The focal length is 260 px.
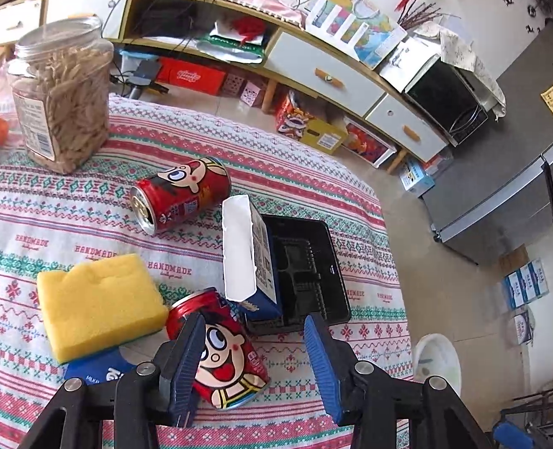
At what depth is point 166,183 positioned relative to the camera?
198 millimetres

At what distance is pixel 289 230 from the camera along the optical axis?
0.260m

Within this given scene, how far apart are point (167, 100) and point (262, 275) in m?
0.897

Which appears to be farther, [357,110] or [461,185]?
[461,185]

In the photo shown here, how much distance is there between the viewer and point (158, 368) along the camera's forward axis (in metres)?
0.067

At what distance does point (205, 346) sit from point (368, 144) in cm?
125.5

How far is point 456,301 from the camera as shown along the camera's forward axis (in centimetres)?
113.0

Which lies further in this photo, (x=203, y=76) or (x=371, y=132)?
(x=371, y=132)

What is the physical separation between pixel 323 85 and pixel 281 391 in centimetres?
100.5

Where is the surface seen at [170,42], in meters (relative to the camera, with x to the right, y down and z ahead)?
(-0.354, -0.666, 0.686)

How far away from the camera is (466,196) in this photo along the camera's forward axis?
1.103m

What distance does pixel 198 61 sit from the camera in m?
0.815

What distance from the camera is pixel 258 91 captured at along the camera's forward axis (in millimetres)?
971

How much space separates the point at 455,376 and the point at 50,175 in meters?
0.710

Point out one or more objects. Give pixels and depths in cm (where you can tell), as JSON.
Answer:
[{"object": "yellow sponge", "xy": [97, 302], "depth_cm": 12.5}, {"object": "black plastic tray", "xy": [306, 273], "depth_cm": 24.5}, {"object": "low cabinet", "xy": [306, 55], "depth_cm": 78.5}, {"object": "red cartoon can", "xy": [229, 358], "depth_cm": 15.0}, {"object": "grey fridge", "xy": [515, 160]}, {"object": "blue packet", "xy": [97, 371], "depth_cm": 11.5}]

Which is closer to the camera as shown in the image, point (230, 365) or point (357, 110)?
point (230, 365)

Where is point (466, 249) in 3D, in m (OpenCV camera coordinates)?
(1.217, 0.115, 1.301)

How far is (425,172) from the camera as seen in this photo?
128.7cm
